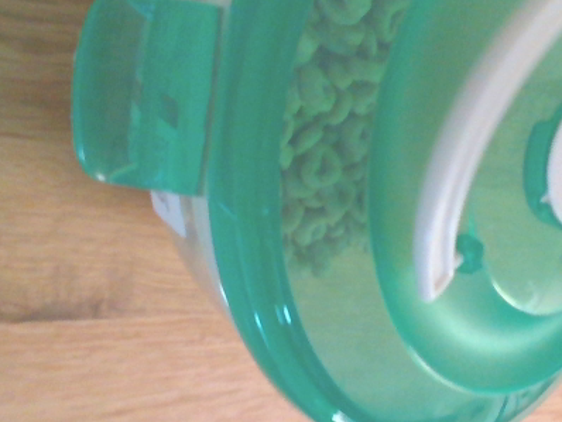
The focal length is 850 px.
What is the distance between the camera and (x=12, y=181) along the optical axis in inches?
9.12

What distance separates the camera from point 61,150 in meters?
0.24

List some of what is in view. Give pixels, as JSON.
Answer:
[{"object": "lid", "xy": [500, 179]}]

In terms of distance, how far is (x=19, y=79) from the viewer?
0.751ft

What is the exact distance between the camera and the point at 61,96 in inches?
9.32

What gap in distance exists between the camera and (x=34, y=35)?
22.9cm

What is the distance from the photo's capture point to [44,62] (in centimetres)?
23.2
